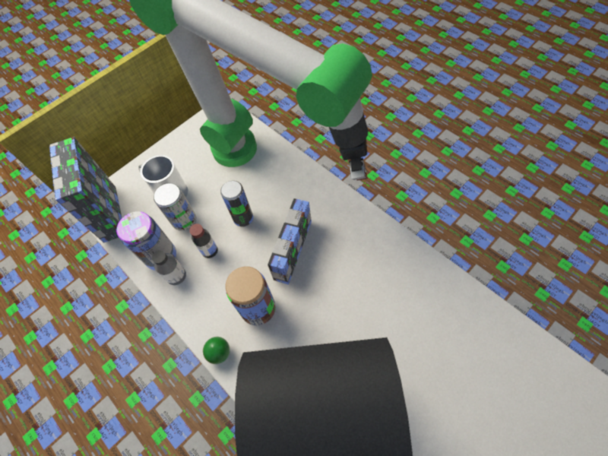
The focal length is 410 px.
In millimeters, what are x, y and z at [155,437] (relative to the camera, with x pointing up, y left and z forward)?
(-739, 524, 1453)

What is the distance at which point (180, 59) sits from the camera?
87.7 cm

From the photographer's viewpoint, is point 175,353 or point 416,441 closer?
point 416,441

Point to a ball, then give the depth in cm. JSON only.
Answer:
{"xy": [216, 350], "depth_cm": 84.0}

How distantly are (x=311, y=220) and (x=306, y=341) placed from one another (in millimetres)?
297

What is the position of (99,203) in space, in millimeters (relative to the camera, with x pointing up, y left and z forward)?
(57, 474, 953)

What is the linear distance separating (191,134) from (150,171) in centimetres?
20.7

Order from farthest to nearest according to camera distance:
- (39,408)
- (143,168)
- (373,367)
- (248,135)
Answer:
(39,408) > (248,135) > (143,168) > (373,367)

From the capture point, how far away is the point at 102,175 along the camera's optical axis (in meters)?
1.05

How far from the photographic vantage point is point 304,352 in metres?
0.31

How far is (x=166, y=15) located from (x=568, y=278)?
65.11 inches

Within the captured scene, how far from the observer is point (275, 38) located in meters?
0.72

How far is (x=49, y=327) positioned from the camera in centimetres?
168.1

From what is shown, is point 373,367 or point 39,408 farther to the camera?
point 39,408

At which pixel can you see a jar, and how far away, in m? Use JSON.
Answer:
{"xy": [250, 296], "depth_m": 0.787}

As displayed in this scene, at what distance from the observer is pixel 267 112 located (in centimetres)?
216.2

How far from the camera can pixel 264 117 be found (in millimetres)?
2148

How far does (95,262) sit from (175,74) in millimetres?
982

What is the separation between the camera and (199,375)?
5.060 feet

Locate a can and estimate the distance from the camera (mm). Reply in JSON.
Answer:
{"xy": [236, 203], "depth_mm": 941}
